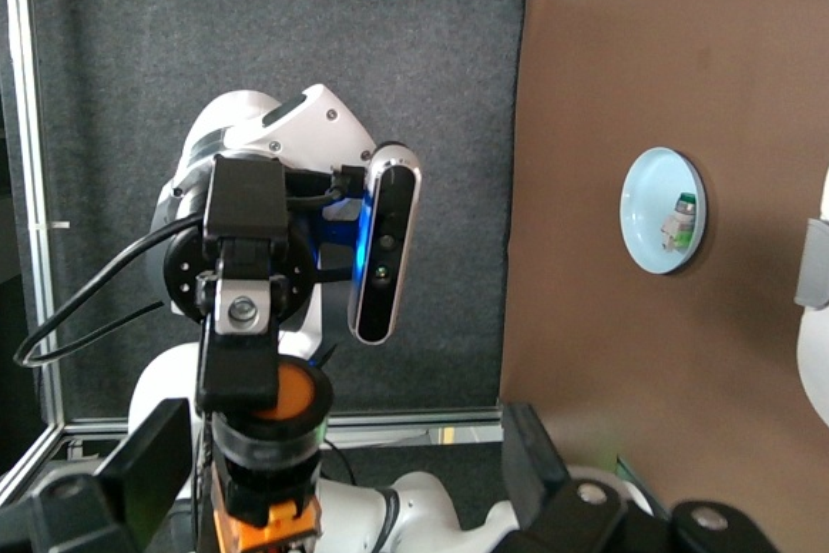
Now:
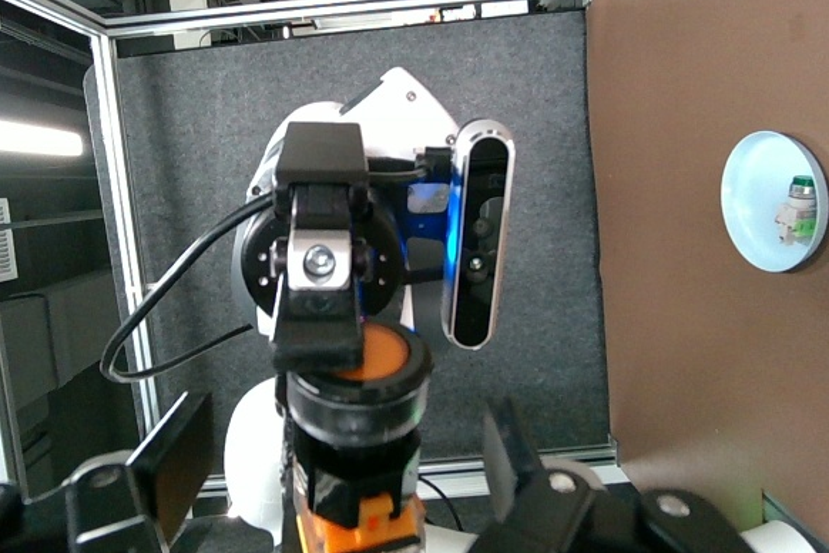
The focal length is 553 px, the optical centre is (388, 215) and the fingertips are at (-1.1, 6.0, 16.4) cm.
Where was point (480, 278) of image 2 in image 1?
[384, 284]
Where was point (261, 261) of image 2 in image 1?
[183, 270]
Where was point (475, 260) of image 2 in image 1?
[380, 268]
